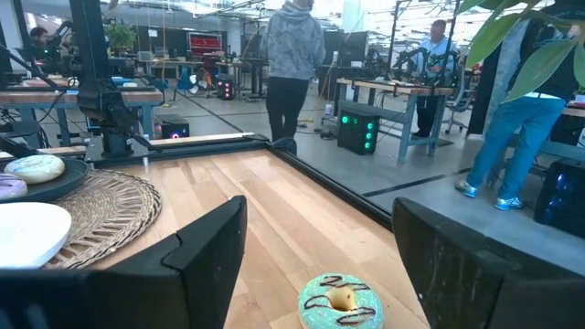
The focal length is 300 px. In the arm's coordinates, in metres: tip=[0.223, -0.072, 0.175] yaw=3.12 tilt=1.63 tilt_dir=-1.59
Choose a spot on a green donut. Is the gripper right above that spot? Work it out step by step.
Green donut: at (340, 297)
Spot straight below the gripper: below the image
Error right in the image ≈ 0.045 m
Error up in the image ≈ 0.144 m
Image right, in the arm's axes = (cos(yaw), sin(yaw)) = (cos(3.12), sin(3.12)) = (-1.000, 0.022)
Image up, in the arm's axes = (-sin(yaw), cos(yaw)) = (-0.022, -1.000)
Move = error right * image right + error up * image up = 0.045 * (-1.000, 0.022) + 0.144 * (-0.022, -1.000) = (-0.048, -0.143) m
Goal = tip + move = (0.223, -0.072) + (-0.048, -0.143) = (0.175, -0.215) m
Distance to move = sqrt((-0.048)^2 + (-0.143)^2) = 0.151 m
Lined up (within 0.02 m)? 0.151 >= 0.02, so no
